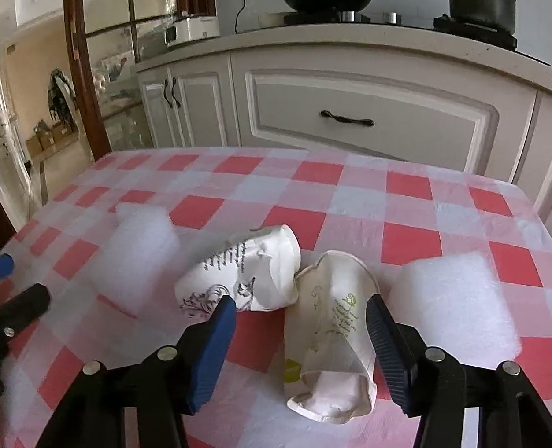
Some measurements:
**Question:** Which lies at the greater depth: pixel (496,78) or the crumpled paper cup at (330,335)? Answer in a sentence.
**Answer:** Between pixel (496,78) and the crumpled paper cup at (330,335), the object deeper in the scene is pixel (496,78).

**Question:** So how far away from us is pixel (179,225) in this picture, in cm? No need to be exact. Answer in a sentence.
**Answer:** The estimated depth of pixel (179,225) from the camera is 27 centimetres.

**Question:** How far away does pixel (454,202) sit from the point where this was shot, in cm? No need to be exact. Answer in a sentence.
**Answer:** From where the picture was taken, pixel (454,202) is about 26 centimetres away.

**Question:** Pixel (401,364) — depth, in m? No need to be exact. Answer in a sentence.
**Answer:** The camera is separated from pixel (401,364) by 0.07 metres.

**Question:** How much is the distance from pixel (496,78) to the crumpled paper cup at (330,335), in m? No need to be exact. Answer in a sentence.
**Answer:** The estimated distance from the crumpled paper cup at (330,335) to pixel (496,78) is 0.47 metres.

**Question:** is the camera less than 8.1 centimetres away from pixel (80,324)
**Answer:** No.

